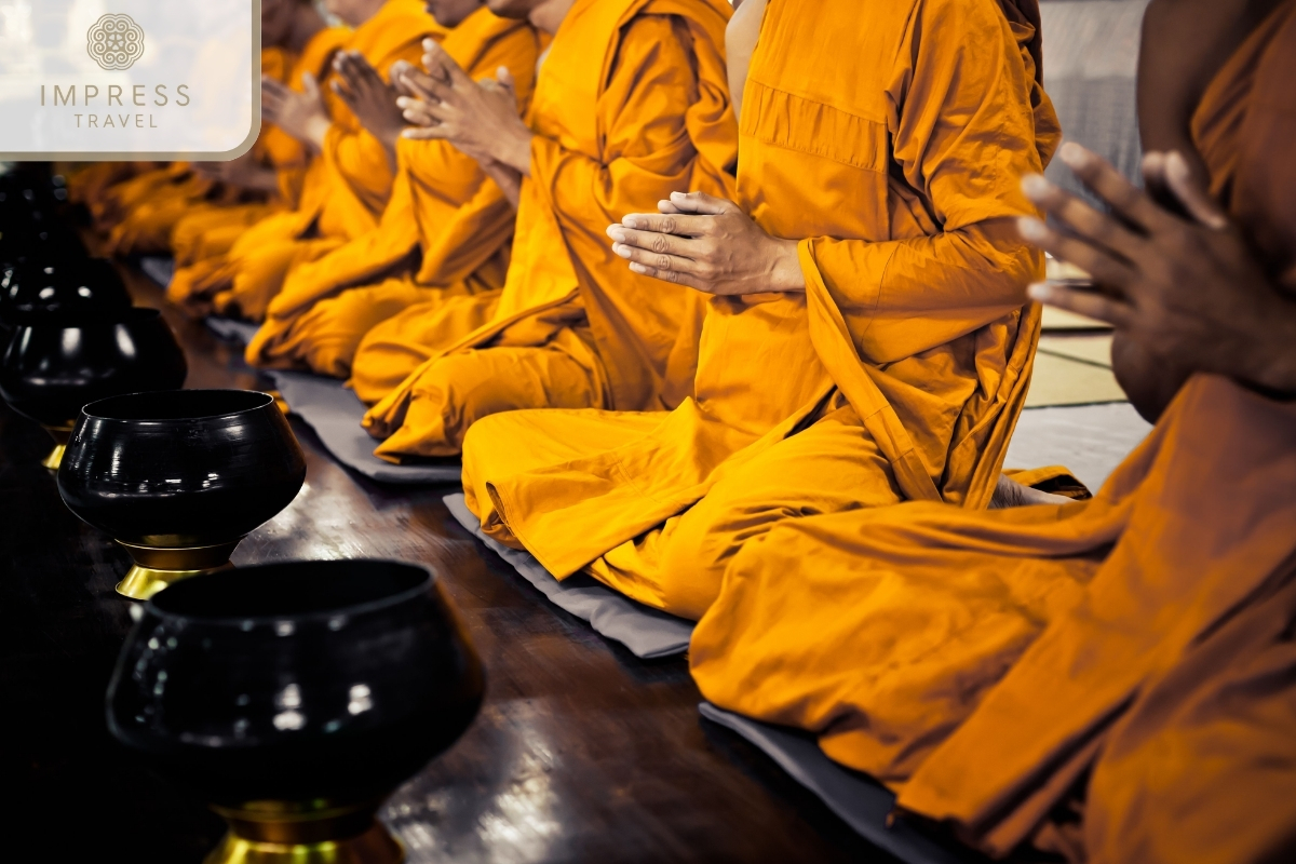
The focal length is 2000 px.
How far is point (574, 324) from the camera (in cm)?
245.2
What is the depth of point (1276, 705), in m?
1.41
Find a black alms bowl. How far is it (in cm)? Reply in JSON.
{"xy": [180, 466], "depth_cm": 171.3}
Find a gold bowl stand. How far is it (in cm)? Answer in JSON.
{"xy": [170, 566], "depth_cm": 182.5}
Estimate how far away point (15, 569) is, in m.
1.98
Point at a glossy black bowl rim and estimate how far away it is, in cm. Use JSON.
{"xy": [302, 616], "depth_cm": 131.0}
